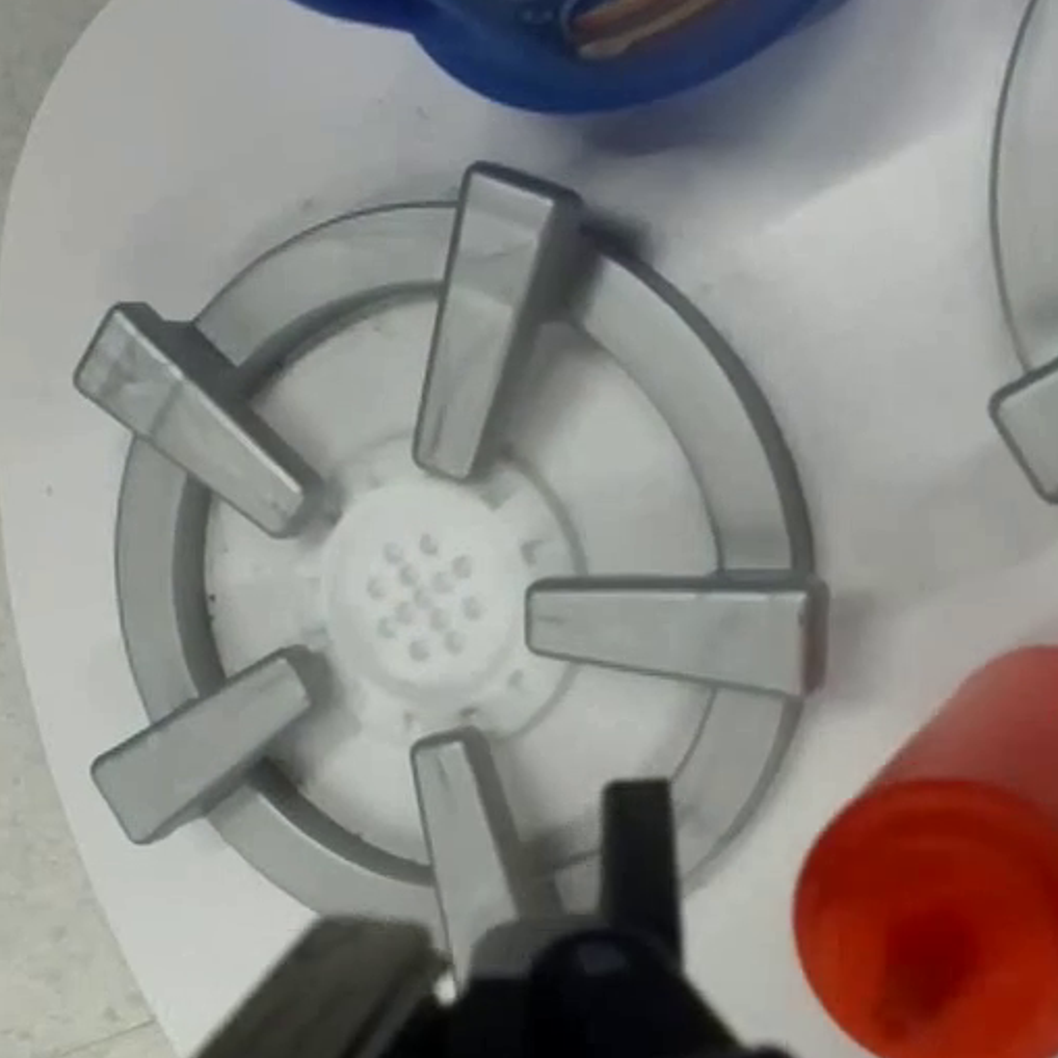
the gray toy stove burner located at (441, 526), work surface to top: 1.0 inches
